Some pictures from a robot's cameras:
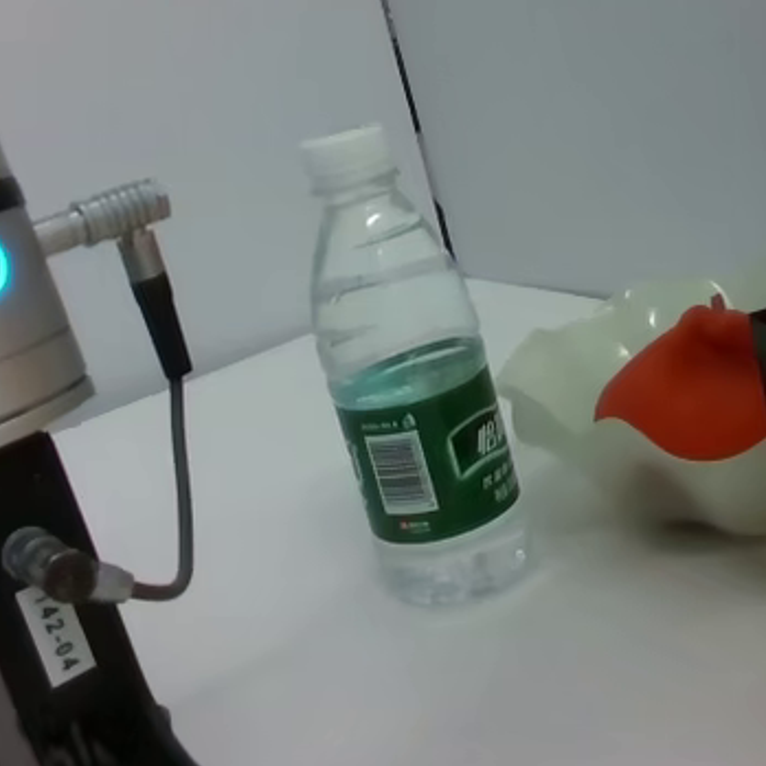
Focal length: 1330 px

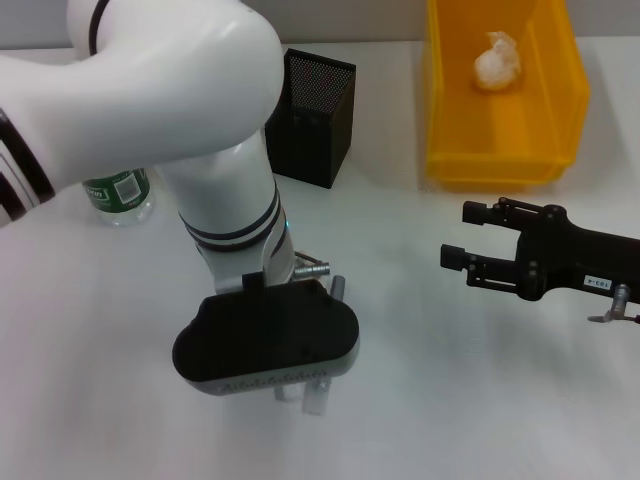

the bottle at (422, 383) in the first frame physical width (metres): 0.059
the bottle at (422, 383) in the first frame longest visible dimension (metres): 0.177
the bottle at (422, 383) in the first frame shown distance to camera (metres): 0.473
